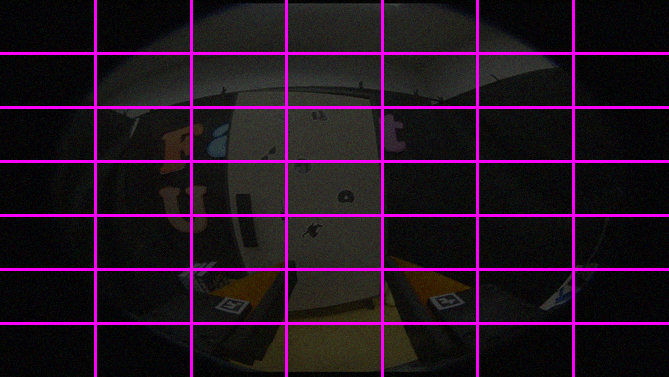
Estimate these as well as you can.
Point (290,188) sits 0.432m from the camera.
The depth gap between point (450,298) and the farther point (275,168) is 0.348m.
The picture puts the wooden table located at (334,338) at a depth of 0.425m.
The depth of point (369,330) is 0.448m.
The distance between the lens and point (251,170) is 0.411m.
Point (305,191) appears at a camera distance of 0.442m.
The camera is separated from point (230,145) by 0.399m.
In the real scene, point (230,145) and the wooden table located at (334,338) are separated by 0.670m, point to point.
